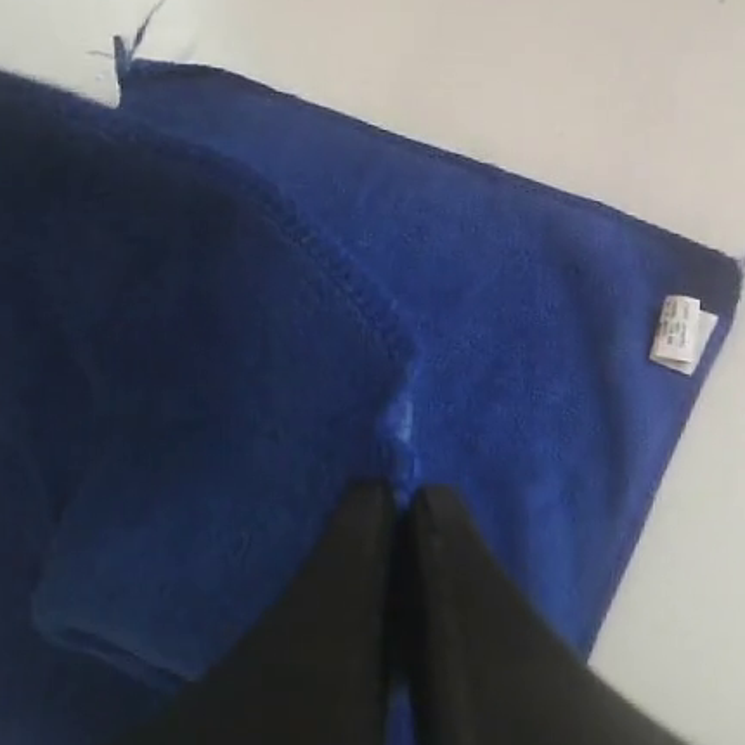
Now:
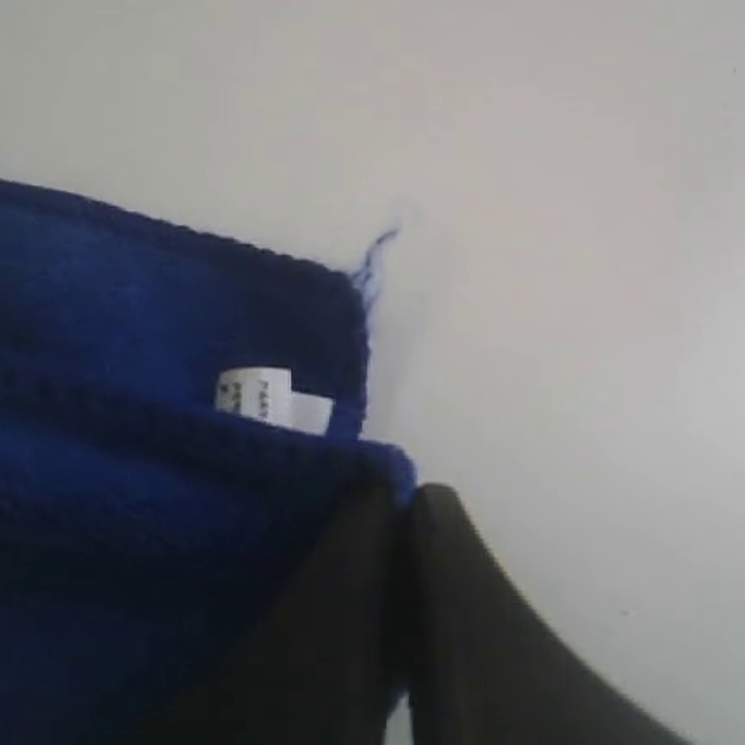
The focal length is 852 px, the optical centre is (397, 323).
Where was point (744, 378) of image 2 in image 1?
out of view
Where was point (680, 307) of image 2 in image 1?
out of view
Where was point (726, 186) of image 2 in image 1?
out of view
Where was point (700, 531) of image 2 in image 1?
out of view
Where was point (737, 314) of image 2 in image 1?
out of view
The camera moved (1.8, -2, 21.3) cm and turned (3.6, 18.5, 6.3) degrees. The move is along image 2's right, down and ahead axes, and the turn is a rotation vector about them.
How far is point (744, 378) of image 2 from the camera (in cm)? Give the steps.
Match in image 1: out of view, so can't triangulate
Depth by eye ≈ 16.6 cm
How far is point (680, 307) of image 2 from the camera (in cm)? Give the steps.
Match in image 1: out of view, so can't triangulate
Depth by eye ≈ 17.1 cm
